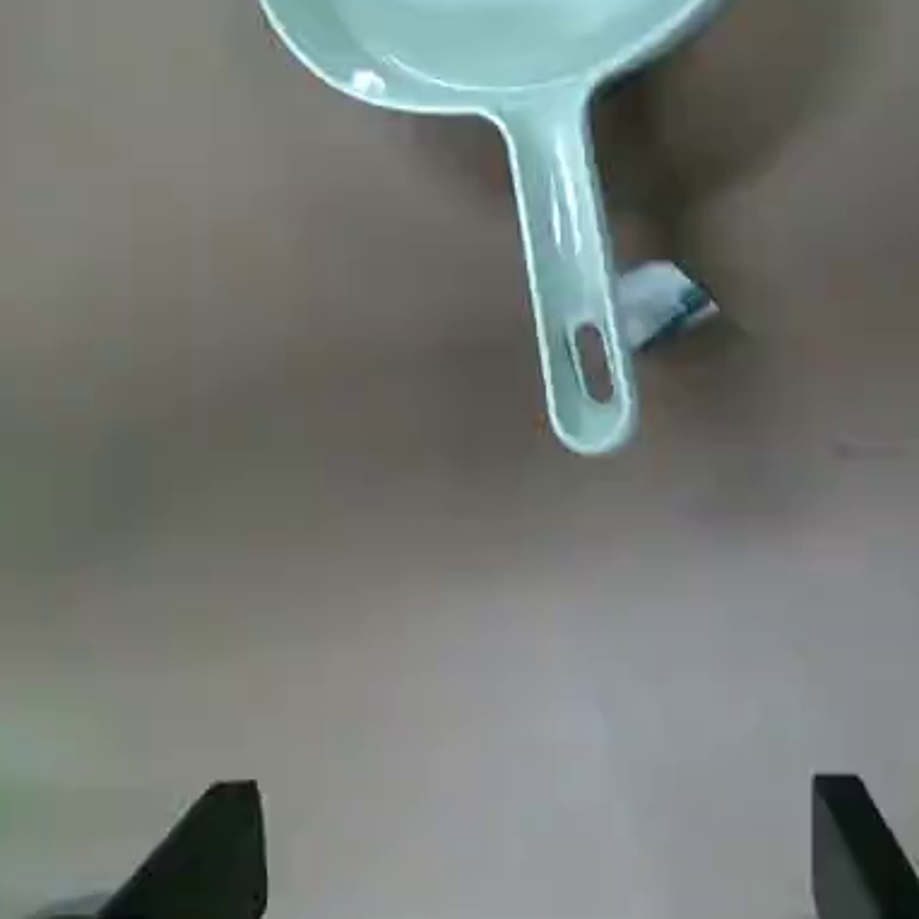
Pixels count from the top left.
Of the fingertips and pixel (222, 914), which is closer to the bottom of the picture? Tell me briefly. Pixel (222, 914) is closer to the bottom edge than the fingertips.
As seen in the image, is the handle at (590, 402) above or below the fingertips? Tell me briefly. In the image, the handle at (590, 402) is above the fingertips.
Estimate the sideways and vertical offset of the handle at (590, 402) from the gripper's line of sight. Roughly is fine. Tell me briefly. Roughly 1 cm to the right and 5 cm up.
